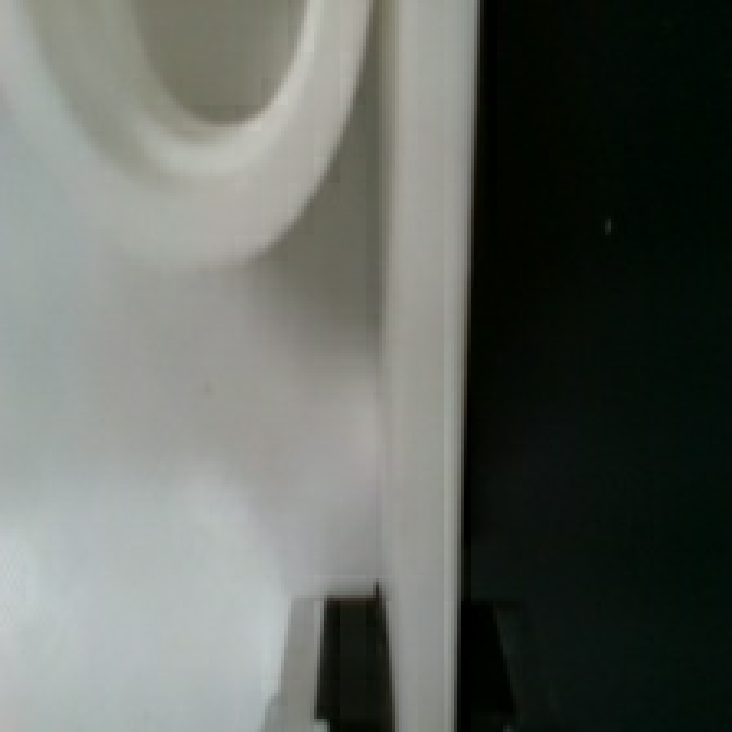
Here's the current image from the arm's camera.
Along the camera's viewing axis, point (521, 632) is 4 in out.
